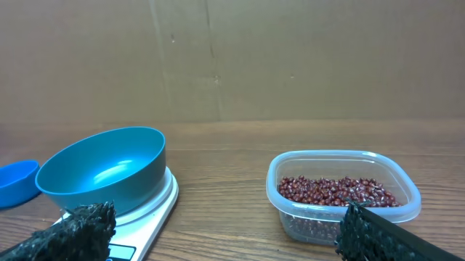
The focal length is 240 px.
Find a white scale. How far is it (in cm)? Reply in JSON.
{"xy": [139, 224], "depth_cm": 31.1}
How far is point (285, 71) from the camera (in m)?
0.572
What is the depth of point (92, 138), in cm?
38.7
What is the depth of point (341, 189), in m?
0.301
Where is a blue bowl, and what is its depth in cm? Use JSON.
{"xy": [107, 169], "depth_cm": 39.4}
